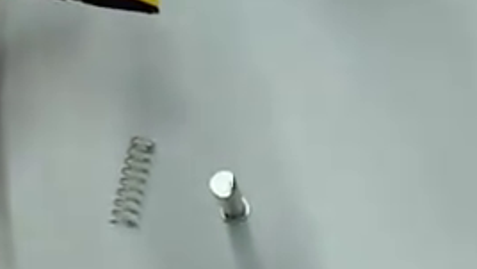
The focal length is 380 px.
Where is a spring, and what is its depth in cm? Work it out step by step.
Position in the image: (137, 155)
Opposite edges: (123, 224), (143, 137)
Size in the image = √((143 − 123)² + (224 − 137)²) = 89 px
Real size ≈ 5.4 cm
Depth = focal length × real size ÷ size in the image = 380 × 5.4 ÷ 89 = 23.1 cm
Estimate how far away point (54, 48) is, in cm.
24.6
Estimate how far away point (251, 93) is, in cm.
23.2
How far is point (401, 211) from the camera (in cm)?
21.1
